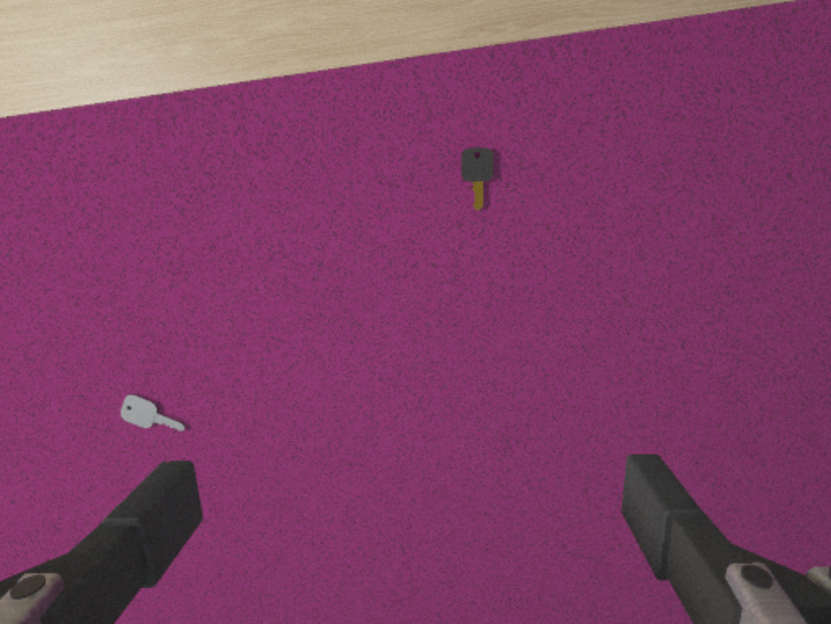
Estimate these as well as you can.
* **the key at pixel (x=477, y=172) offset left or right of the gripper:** 29 mm to the right
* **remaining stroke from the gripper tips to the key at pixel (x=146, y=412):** 214 mm
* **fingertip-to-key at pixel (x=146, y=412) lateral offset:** 218 mm to the left
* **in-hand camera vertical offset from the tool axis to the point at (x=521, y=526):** 201 mm down
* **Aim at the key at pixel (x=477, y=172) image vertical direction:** up
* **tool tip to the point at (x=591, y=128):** 251 mm
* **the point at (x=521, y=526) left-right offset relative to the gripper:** 71 mm to the right
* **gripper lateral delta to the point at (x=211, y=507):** 184 mm to the left
